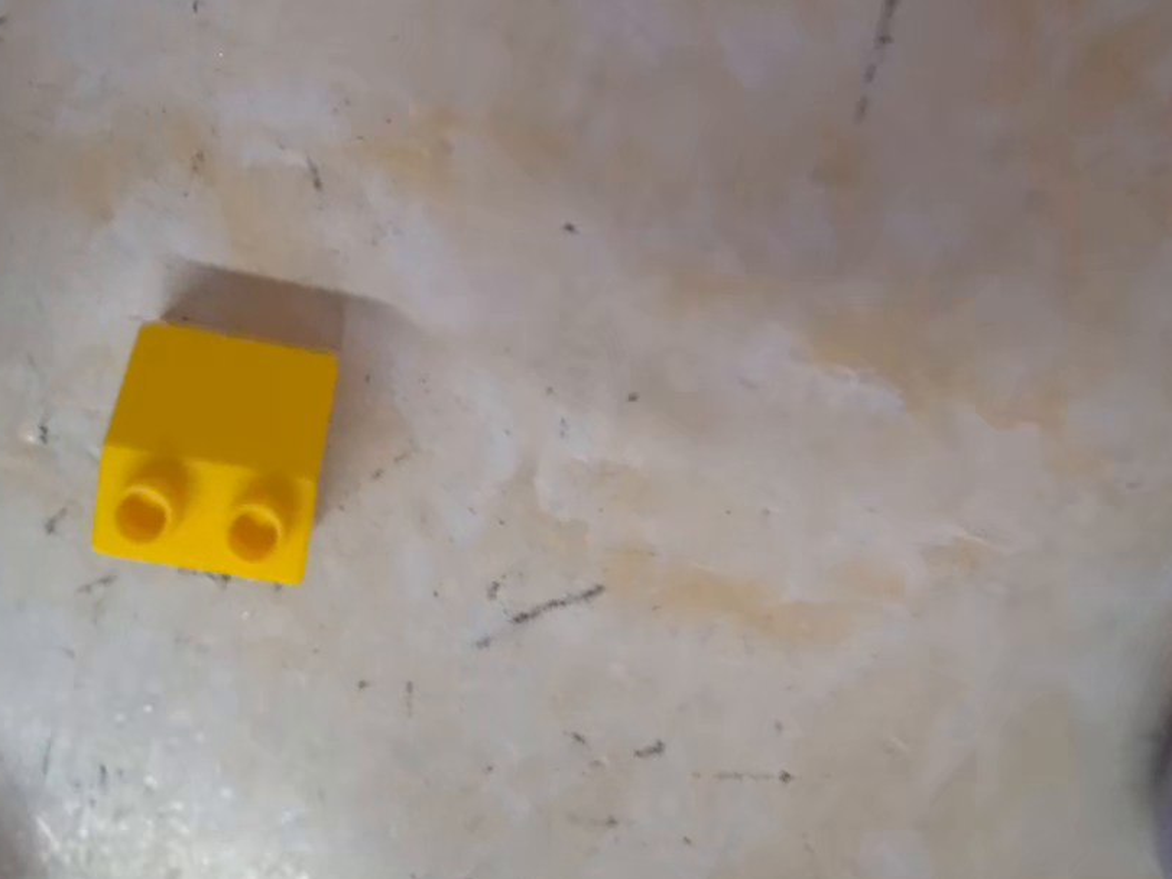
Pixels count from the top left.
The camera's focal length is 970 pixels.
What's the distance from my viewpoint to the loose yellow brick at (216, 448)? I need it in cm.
14.6 cm
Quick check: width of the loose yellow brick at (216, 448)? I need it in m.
0.032 m
